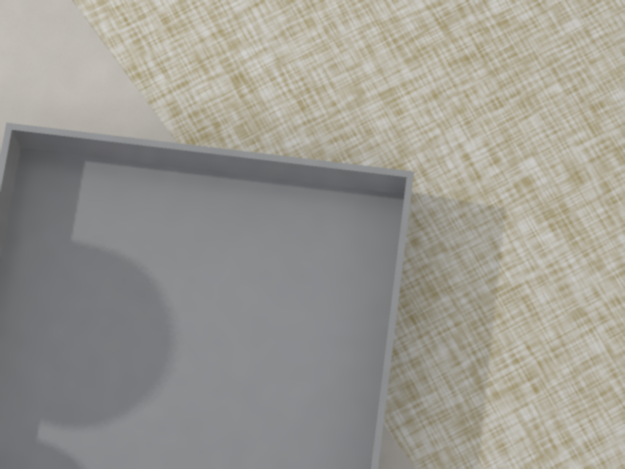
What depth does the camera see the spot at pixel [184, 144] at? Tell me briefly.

Depth: 0.831 m.

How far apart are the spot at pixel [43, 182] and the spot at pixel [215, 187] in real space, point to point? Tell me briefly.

Roughly 0.077 m in a straight line.

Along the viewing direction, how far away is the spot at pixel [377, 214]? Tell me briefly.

Somewhere near 0.848 m.

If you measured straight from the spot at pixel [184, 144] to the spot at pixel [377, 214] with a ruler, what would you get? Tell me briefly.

roughly 0.092 m

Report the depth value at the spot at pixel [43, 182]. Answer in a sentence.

The camera is 0.854 m from the spot at pixel [43, 182].

